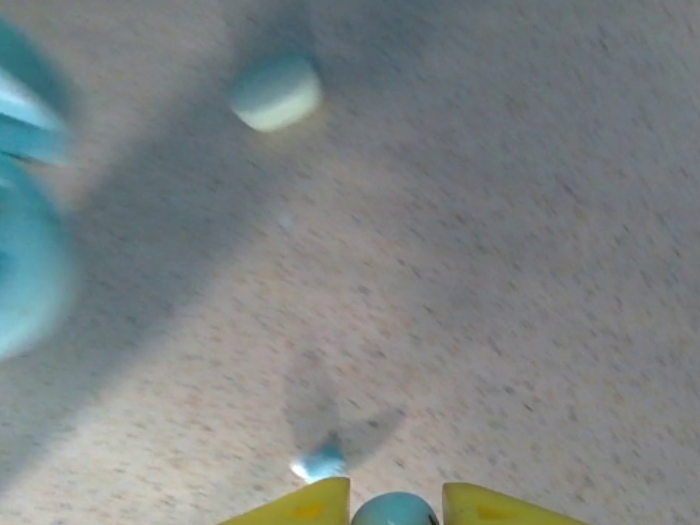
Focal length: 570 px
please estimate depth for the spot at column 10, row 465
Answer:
359 mm
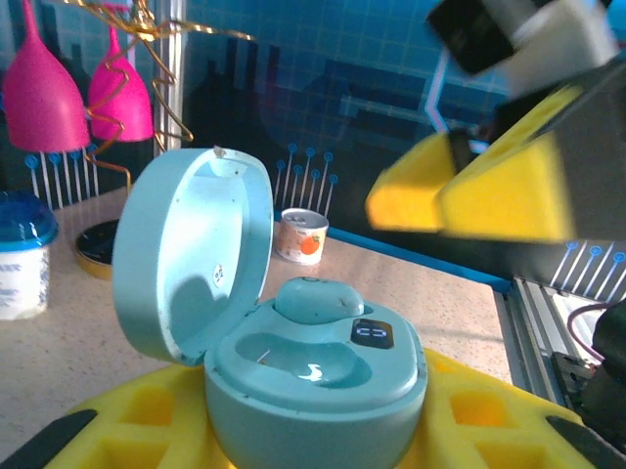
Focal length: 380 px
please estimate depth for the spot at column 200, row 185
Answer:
78 mm
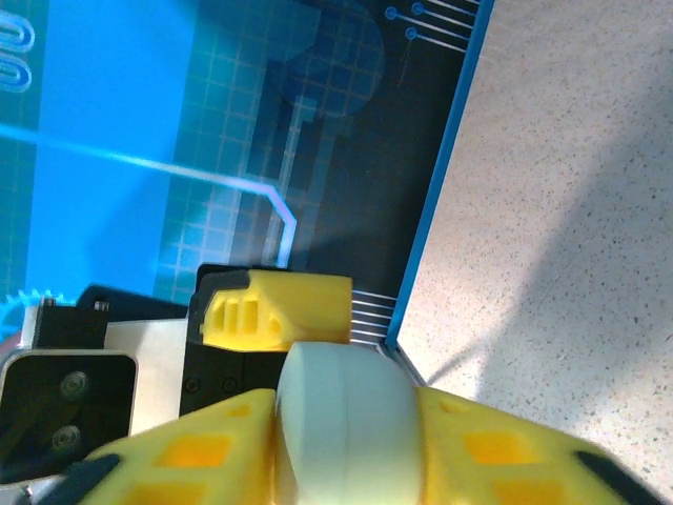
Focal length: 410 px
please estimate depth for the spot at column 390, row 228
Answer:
719 mm
